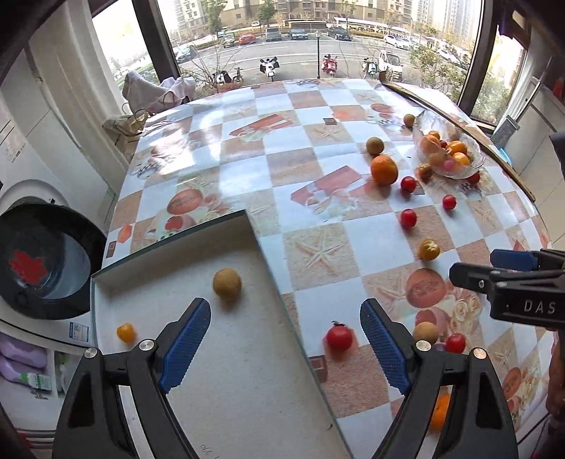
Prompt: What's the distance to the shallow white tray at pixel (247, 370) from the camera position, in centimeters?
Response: Roughly 16.3 cm

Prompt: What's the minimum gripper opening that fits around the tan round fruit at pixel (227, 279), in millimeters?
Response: Roughly 26 mm

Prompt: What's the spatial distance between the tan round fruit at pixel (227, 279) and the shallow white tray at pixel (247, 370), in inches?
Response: Roughly 3.3 in

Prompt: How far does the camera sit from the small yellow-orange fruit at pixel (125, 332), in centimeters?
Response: Roughly 16.9 cm

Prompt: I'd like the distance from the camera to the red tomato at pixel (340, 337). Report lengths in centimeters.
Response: Roughly 15.9 cm

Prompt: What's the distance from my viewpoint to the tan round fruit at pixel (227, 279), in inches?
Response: Roughly 7.1 in

